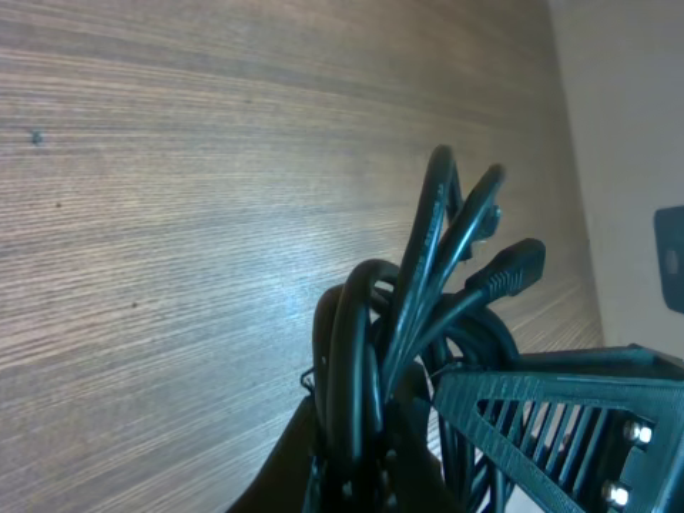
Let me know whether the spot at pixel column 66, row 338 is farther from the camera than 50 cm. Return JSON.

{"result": false}

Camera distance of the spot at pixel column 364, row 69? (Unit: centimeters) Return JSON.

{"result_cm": 41.6}

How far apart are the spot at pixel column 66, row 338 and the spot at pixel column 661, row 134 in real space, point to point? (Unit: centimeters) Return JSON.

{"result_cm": 82.4}

